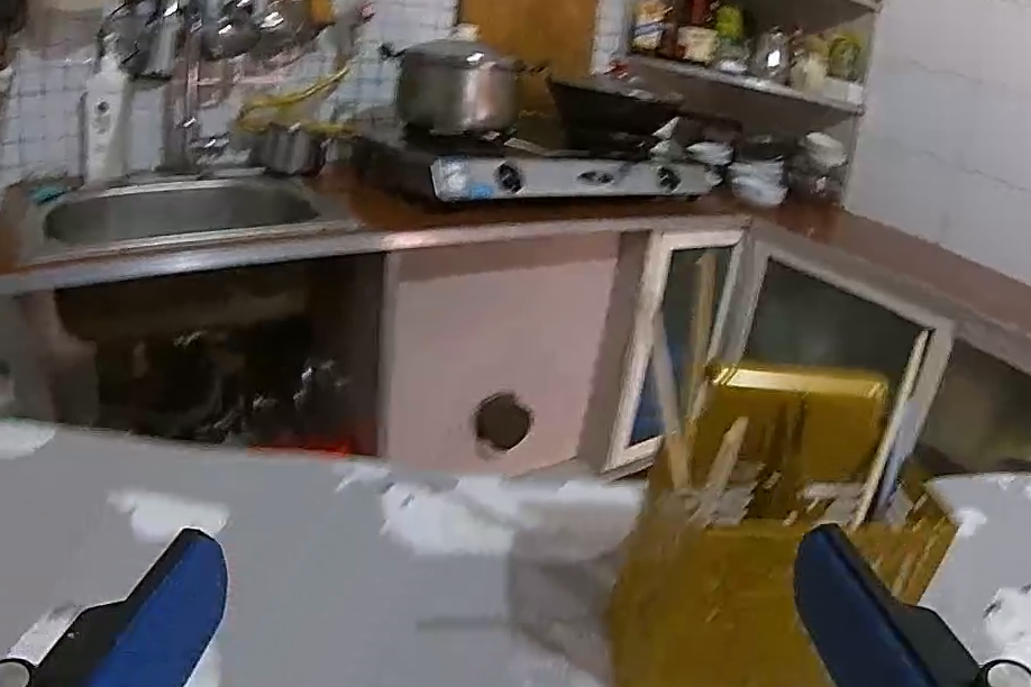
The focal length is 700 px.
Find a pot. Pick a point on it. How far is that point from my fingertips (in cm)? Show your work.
Where the fingertips would meet: at (504, 522), depth ≈ 13.1 cm
Pot: at (458, 84), depth ≈ 120.3 cm
Ahead = object depth - fingertip depth = 120.3 - 13.1 = 107.2 cm
Right of the fingertips ≈ -8.5 cm
Down from the fingertips ≈ -50.1 cm
Total distance = √(ahead² + right² + down²) = √(107.2² + (-8.5)² + (-50.1)²) = 118.6 cm
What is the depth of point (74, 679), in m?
0.064
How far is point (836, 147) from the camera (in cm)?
178.1
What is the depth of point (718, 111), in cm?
206.6
